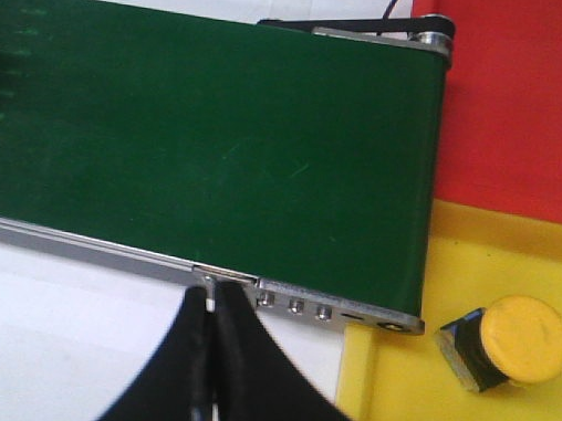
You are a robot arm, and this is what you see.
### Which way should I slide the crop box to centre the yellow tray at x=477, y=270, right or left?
right

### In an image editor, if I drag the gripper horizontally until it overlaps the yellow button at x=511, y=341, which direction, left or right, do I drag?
right

